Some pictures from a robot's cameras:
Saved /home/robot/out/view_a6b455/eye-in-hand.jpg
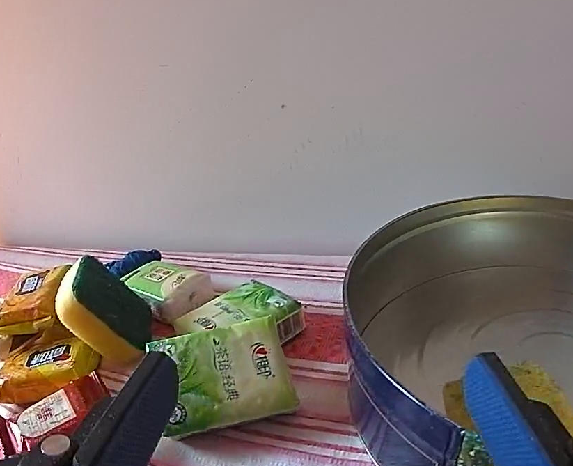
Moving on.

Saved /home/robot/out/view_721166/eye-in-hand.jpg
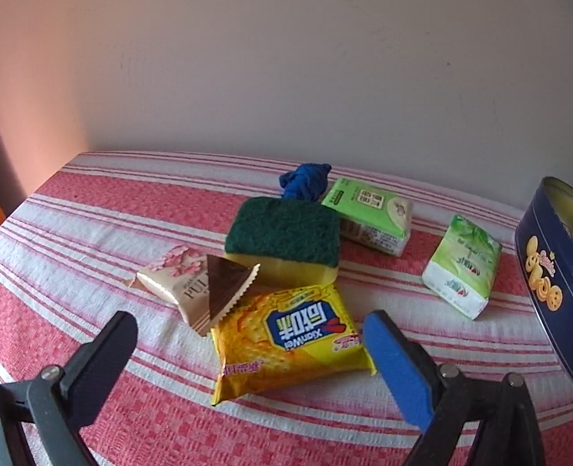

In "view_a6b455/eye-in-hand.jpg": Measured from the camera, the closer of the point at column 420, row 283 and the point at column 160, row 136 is the point at column 420, row 283.
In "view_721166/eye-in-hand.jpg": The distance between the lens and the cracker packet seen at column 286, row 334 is 5.1 inches.
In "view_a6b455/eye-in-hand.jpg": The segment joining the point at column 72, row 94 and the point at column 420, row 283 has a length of 15.9 inches.
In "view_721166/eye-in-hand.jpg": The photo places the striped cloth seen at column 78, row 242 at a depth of 7.4 inches.
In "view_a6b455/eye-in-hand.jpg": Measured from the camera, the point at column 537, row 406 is 3.1 inches away.
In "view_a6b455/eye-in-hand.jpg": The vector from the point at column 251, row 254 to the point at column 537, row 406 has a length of 13.9 inches.
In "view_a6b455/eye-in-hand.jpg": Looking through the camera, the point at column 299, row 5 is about 12.7 inches away.
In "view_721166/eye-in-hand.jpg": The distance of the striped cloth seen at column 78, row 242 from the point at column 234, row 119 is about 8.2 inches.
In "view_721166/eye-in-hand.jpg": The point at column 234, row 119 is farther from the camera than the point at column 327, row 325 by 6.1 inches.
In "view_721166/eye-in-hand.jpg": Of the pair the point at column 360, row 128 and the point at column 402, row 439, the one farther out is the point at column 360, row 128.
